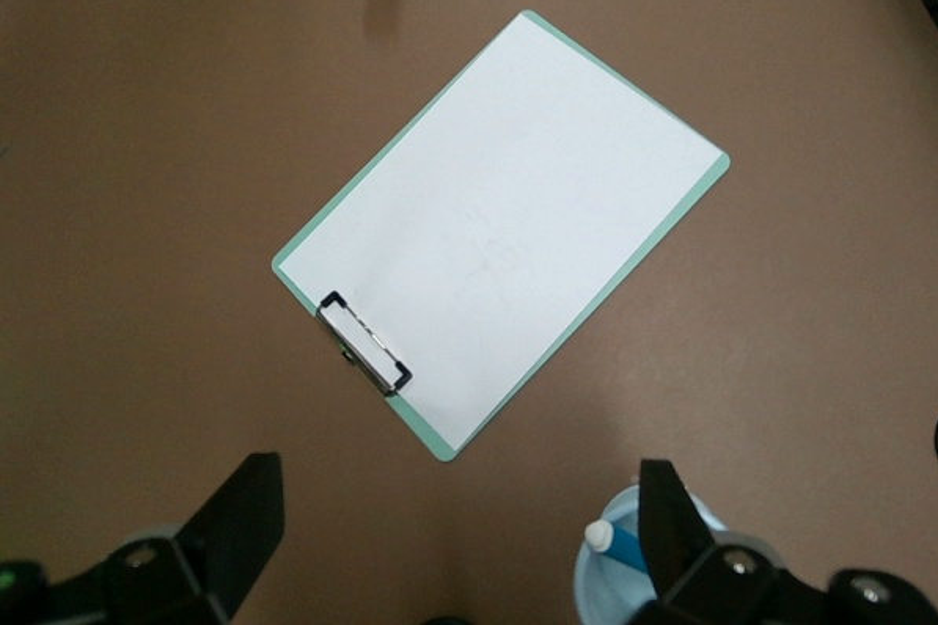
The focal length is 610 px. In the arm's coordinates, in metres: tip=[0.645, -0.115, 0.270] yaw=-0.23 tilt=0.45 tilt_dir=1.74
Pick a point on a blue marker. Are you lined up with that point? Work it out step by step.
Blue marker: at (608, 539)
Where the gripper would land: (561, 447)
Offset right in the picture ≈ 0.032 m
Offset up in the picture ≈ -0.041 m
Picture right, in the arm's axes = (cos(yaw), sin(yaw)) = (cos(-0.23), sin(-0.23)) = (0.974, -0.228)
Picture up, in the arm's axes = (-sin(yaw), cos(yaw)) = (0.228, 0.974)
Move = offset right × picture right + offset up × picture up = 0.032 × (0.974, -0.228) + (-0.041) × (0.228, 0.974) = (0.022, -0.047) m
Goal = tip + move = (0.645, -0.115) + (0.022, -0.047) = (0.667, -0.162) m
Length of the move = √(0.022² + (-0.047)²) = 0.052 m
Lined up (within 0.02 m)? 0.052 ≥ 0.02, so no
